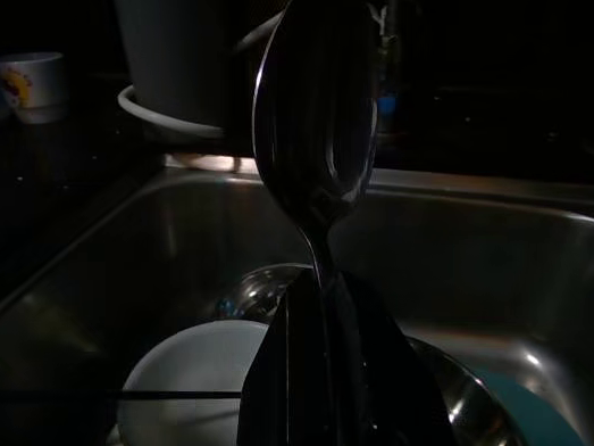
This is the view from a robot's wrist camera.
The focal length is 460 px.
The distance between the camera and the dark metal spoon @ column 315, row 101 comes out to 11.5 centimeters.
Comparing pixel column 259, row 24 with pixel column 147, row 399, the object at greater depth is pixel column 259, row 24.
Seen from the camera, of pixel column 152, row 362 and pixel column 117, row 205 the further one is pixel column 117, row 205.
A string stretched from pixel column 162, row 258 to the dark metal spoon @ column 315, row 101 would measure 42.6 centimeters.
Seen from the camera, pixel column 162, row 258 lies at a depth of 50.7 centimeters.
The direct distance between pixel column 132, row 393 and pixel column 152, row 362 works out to 3.2 centimeters.
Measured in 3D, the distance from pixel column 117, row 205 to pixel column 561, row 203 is 43.1 centimeters.
